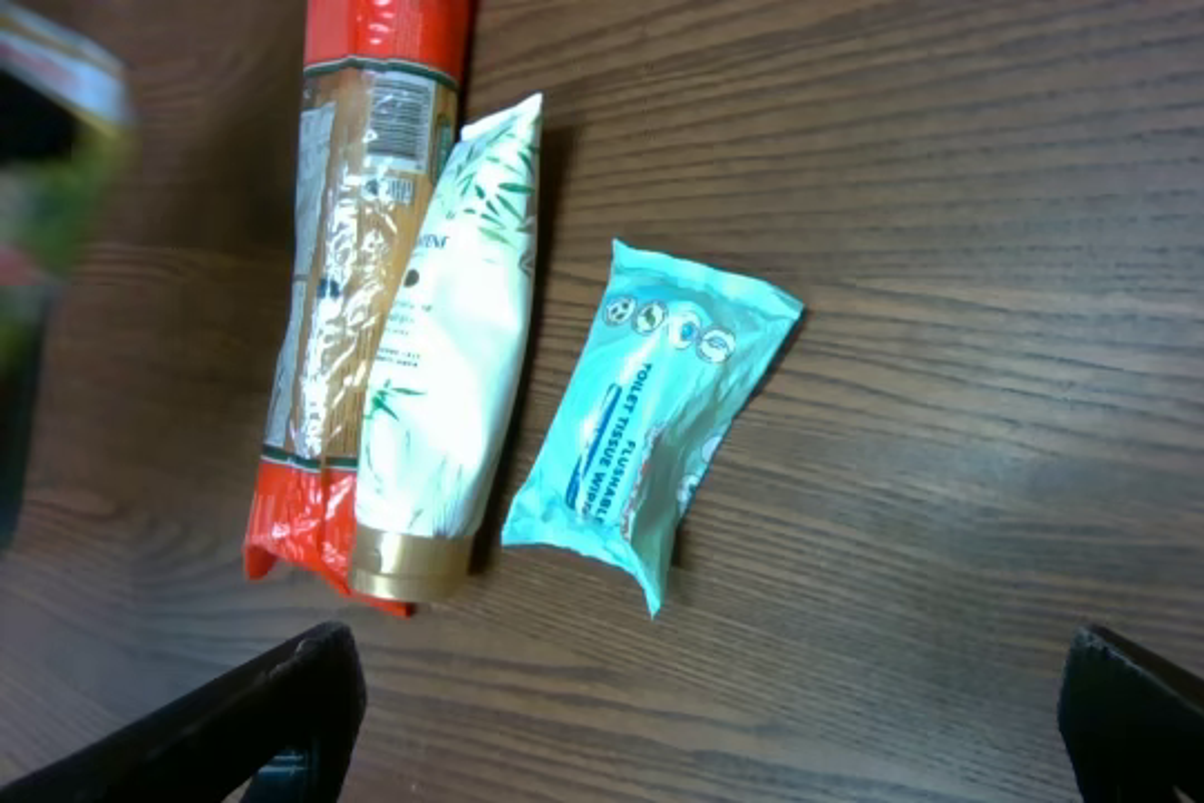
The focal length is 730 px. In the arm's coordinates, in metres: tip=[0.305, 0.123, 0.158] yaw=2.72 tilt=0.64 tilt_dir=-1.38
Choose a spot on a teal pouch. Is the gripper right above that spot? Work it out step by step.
Teal pouch: at (696, 322)
Where the gripper would land: (902, 537)
Gap right in the picture ~ -0.068 m
Gap up in the picture ~ 0.075 m
Picture right, in the arm's axes = (cos(yaw), sin(yaw)) = (cos(2.72), sin(2.72)) = (-0.912, 0.409)
Picture up, in the arm's axes = (-sin(yaw), cos(yaw)) = (-0.409, -0.912)
Move = gap right * picture right + gap up * picture up = -0.068 * (-0.912, 0.409) + 0.075 * (-0.409, -0.912) = (0.031, -0.096) m
New position = tip + move = (0.305, 0.123) + (0.031, -0.096) = (0.336, 0.027) m
Length of the move = sqrt(0.031**2 + (-0.096)**2) = 0.101 m
Lined up (within 0.02 m)? 0.101 >= 0.02, so no
